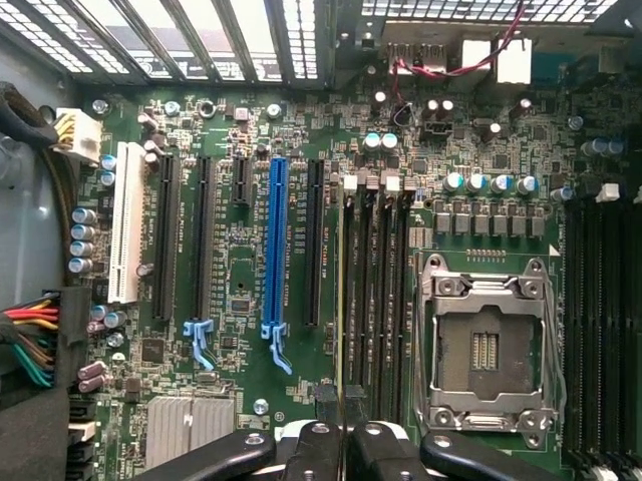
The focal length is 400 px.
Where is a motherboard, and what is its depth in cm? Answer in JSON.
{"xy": [282, 246], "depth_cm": 21.3}
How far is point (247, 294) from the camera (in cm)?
22.0
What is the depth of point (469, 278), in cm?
21.6
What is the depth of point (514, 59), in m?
0.195
